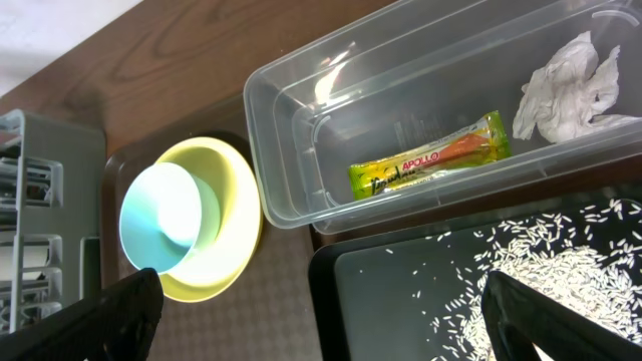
how far is the black tray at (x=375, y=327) in front of gripper along the direction its pointing Answer: 13.9cm
Vertically, in the tool's frame, how far is it from the tool tip's line to the black tray? Answer: down: 17.2cm
distance camera the light blue bowl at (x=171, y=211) Answer: 40.1cm
Tell me the sideways offset of the black tray relative to the end effector. Answer: right: 5.1cm
Please report the left/right offset of the light blue bowl from the gripper. Answer: left: 18.4cm
